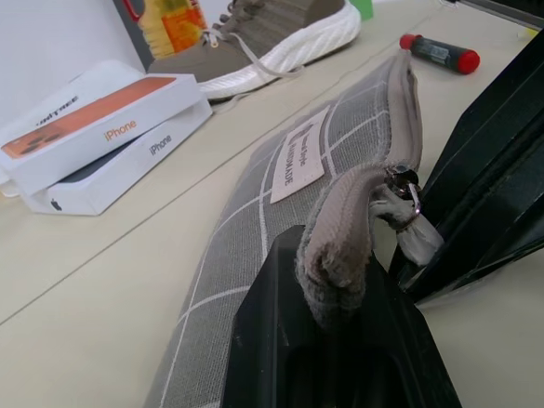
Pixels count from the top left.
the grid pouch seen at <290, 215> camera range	121 millimeters.
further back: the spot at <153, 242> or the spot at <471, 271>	The spot at <153, 242>.
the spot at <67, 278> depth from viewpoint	229 millimeters.
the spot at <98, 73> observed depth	450 millimeters.
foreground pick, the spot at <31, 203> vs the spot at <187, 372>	The spot at <187, 372>.
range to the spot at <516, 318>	107 millimeters.
